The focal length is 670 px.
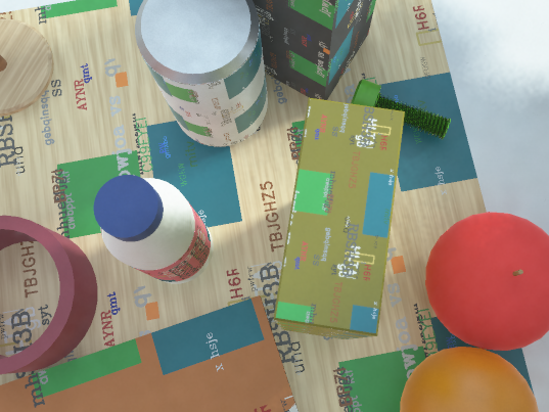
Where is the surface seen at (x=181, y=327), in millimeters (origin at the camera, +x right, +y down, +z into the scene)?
(-58, 76, 428)

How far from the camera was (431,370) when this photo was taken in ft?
1.24

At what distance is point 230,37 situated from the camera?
348 mm

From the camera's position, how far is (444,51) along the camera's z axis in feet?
1.55

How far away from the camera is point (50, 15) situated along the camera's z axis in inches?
19.19

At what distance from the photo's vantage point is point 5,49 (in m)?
0.47

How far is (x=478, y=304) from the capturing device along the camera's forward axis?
0.37 meters

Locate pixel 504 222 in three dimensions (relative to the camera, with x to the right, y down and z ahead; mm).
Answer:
(132, 9, 382)

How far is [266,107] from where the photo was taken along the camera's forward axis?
1.499 ft

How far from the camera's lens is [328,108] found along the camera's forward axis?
0.27 m

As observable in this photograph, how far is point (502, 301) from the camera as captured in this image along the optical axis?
0.36 meters

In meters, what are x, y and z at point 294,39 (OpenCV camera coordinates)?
(0.012, -0.098, 0.390)
